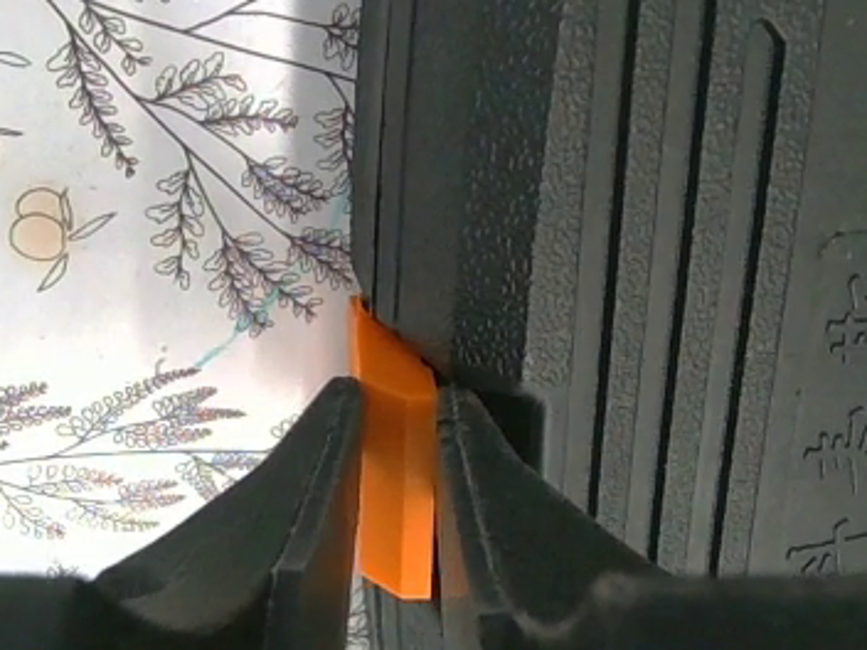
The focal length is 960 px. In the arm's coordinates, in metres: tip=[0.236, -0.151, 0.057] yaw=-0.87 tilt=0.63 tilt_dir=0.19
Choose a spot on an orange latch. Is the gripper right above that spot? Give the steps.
Orange latch: at (397, 380)
Going straight down, the gripper lands at: (393, 400)
Gap right in the picture: about -0.001 m
Gap up in the picture: about 0.006 m
Picture right, in the arm's axes = (cos(yaw), sin(yaw)) = (cos(-0.87), sin(-0.87)) = (0.645, -0.764)
Picture up, in the arm's axes = (-sin(yaw), cos(yaw)) = (0.764, 0.645)
Move = gap right * picture right + gap up * picture up = -0.001 * (0.645, -0.764) + 0.006 * (0.764, 0.645) = (0.004, 0.005) m
Goal = tip + move = (0.236, -0.151) + (0.004, 0.005) = (0.240, -0.146) m
Length of the move = sqrt(0.004^2 + 0.005^2) = 0.006 m
Lined up (within 0.02 m)? 0.006 < 0.02, so yes
